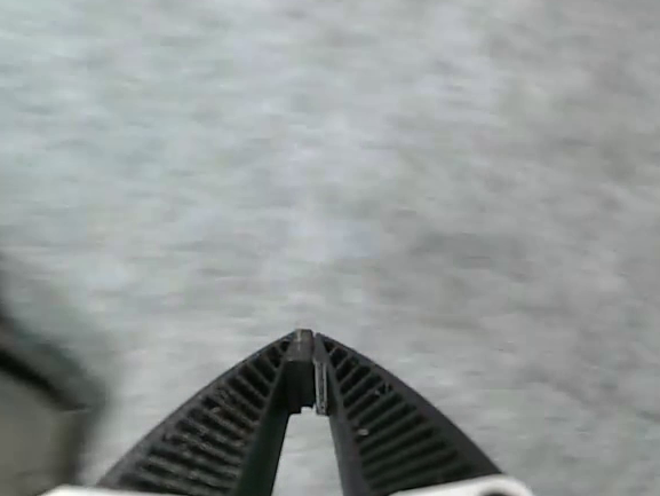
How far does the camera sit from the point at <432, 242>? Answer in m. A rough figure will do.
0.16
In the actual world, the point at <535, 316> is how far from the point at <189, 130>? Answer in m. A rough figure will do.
0.12
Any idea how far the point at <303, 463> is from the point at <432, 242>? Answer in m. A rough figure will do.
0.08
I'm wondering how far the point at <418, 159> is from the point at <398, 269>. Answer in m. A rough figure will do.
0.03
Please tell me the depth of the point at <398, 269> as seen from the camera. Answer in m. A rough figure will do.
0.16
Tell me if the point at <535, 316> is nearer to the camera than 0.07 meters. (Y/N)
N
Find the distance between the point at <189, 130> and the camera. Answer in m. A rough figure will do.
0.15
